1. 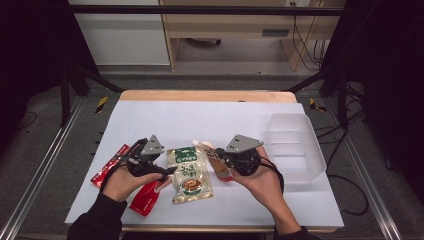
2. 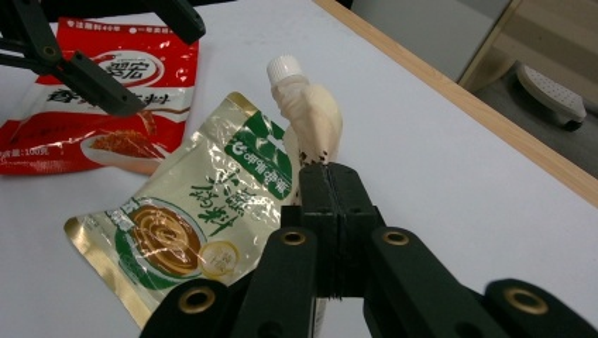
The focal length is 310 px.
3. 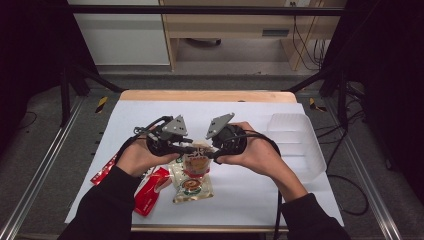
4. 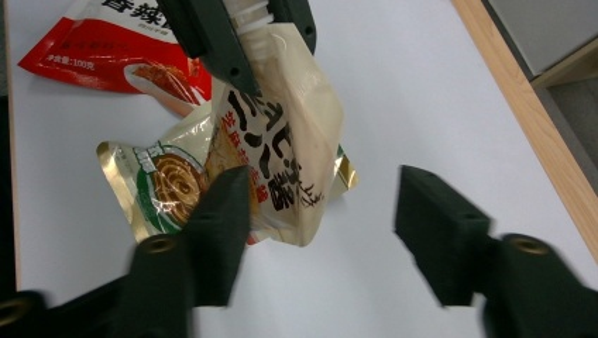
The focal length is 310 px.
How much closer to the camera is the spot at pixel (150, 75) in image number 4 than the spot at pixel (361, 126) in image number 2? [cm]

9.4 centimeters

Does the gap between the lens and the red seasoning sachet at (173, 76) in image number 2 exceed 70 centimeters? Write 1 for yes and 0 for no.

0

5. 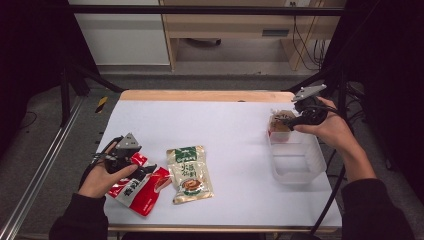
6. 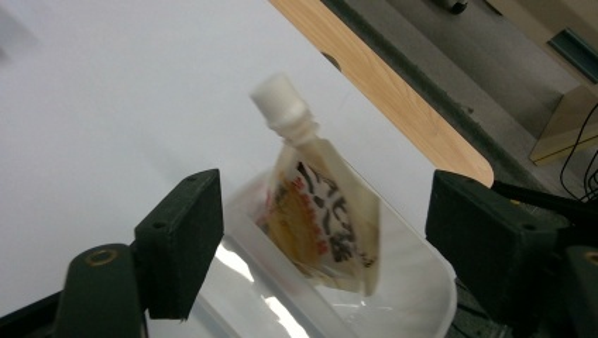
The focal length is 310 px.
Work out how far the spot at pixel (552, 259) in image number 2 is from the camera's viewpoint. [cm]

27.6 centimeters

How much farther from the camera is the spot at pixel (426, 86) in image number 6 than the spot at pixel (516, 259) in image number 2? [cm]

104.8 centimeters

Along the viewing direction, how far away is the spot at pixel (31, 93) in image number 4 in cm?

24.9 centimeters

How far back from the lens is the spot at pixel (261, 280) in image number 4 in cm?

23.9 centimeters

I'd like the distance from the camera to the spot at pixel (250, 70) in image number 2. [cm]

38.8 centimeters

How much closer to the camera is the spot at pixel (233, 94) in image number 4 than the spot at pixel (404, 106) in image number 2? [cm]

26.8 centimeters

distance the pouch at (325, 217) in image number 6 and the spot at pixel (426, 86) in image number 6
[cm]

133.0 centimeters

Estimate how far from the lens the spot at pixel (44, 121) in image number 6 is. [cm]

24.2 centimeters

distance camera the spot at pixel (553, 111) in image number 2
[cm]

161.8 centimeters

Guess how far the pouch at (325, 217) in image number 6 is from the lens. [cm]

16.4 centimeters

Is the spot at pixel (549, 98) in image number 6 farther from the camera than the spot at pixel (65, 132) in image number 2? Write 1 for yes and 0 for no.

1

